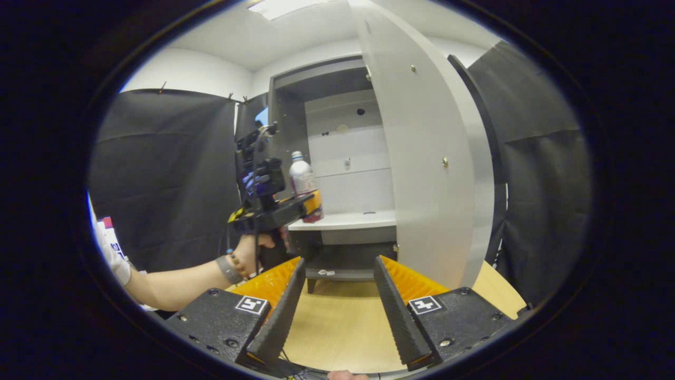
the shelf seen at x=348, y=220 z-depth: 20.5 inches
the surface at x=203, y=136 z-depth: 33.9 inches
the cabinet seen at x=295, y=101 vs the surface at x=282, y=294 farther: the cabinet seen at x=295, y=101
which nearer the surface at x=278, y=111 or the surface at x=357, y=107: the surface at x=278, y=111
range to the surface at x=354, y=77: 19.8 inches
